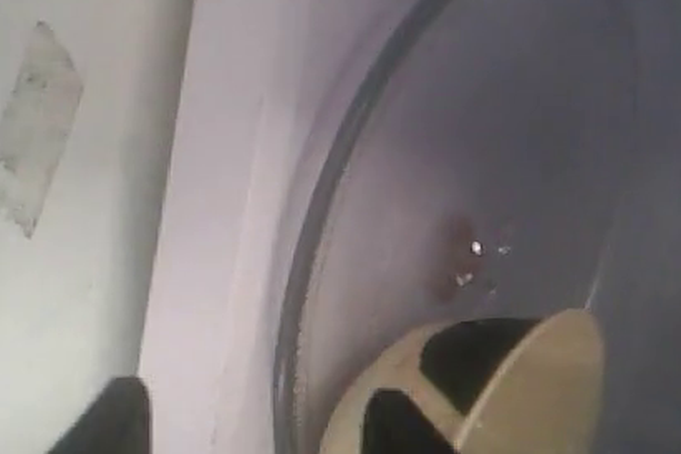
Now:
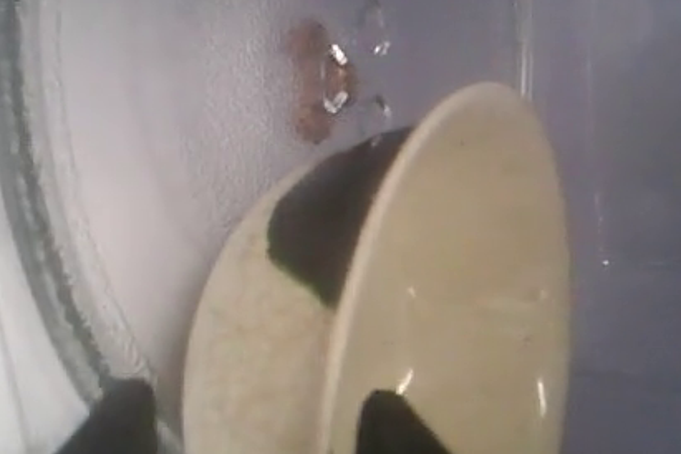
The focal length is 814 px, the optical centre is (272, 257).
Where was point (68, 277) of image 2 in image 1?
[299, 349]
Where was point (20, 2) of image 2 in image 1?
[327, 190]
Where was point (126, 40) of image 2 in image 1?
[364, 217]
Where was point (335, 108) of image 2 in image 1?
[463, 282]
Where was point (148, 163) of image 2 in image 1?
[351, 294]
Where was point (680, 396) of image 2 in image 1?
out of view
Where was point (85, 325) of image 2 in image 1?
[294, 385]
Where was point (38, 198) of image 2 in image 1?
[299, 302]
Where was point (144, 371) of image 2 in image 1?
[311, 425]
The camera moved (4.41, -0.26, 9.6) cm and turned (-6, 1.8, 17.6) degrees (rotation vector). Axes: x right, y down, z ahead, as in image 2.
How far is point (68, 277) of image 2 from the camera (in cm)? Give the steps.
In image 1: (299, 349)
Lens distortion: small
Without the rotation = (299, 349) rotated by (6, -1.8, -17.6) degrees = (287, 256)
Disparity in x = 287 - 68 = 219 px
Pixels from centre = 287 - 272 = 15 px
Depth = (focal length * move right - pixels from centre * move ahead) / disparity = (814 * 4.41 - 15 * 9.6) / 219 = (3589.74 - 144) / 219 = 3445.74 / 219 = 15.7 cm
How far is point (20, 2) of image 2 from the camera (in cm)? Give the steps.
In image 1: (327, 190)
Lens distortion: small
Without the rotation = (327, 190) rotated by (6, -1.8, -17.6) degrees = (266, 95)
Disparity in x = 266 - 20 = 246 px
Pixels from centre = 266 - 272 = -6 px
Depth = (focal length * move right - pixels from centre * move ahead) / disparity = (814 * 4.41 - (-6) * 9.6) / 246 = (3589.74 - (-57.6)) / 246 = 3647.34 / 246 = 14.8 cm
